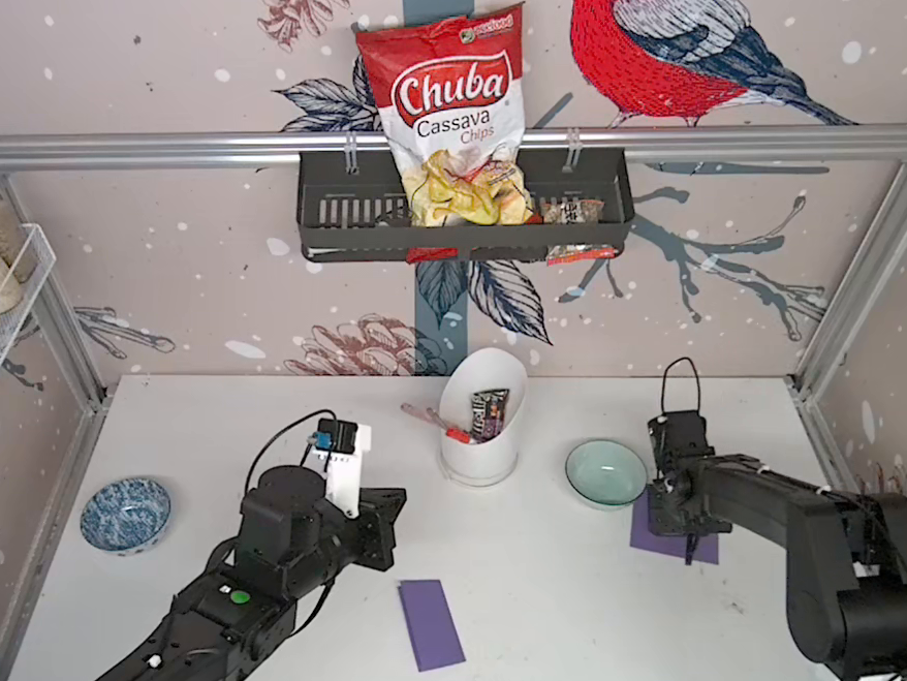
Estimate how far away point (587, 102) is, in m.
0.948
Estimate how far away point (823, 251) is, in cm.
111.2
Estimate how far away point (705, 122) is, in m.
0.971
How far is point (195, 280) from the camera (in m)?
1.140
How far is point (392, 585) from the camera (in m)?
1.005
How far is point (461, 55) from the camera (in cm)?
80.0
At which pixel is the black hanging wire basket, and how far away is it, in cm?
(351, 204), 96.1 cm
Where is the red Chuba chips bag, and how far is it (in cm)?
(450, 93), 81.5 cm
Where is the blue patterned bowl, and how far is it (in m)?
(128, 516), 1.066 m
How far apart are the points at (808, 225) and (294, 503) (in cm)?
90.7
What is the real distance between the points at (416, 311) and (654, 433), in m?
0.450
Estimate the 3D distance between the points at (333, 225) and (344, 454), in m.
0.373
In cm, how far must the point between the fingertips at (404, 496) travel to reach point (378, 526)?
11.1
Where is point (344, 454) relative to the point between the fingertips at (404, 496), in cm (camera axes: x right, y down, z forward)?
-5.5, -4.7, -10.4
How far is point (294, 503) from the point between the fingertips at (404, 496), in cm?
21.9
